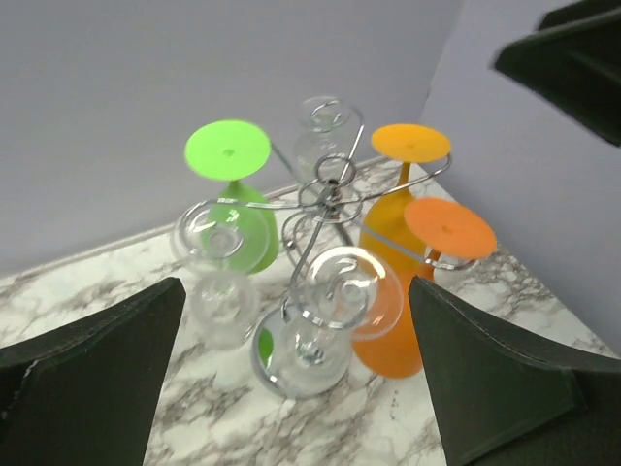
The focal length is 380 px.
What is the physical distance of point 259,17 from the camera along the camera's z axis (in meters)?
0.517

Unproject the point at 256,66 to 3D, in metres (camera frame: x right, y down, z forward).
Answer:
(-0.086, -0.257, 0.569)

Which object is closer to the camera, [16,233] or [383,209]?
[383,209]

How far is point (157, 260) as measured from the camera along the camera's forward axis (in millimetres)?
657

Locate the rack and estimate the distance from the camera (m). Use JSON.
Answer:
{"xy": [330, 189], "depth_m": 0.321}

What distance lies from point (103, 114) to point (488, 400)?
0.561 meters

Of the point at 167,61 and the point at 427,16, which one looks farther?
the point at 427,16

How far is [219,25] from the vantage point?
1.627 ft

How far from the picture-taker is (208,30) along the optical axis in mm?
492

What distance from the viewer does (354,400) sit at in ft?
1.777

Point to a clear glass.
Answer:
[344, 285]

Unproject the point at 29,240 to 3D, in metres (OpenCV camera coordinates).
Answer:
(-0.444, 0.004, 0.588)

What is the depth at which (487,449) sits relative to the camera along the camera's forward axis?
85 mm

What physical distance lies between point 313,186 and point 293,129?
41.2cm

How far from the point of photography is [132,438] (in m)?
0.107

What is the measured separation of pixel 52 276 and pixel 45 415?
26.07 inches

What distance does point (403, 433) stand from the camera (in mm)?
521

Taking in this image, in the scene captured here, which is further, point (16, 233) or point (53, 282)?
point (53, 282)

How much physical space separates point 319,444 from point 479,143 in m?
0.635
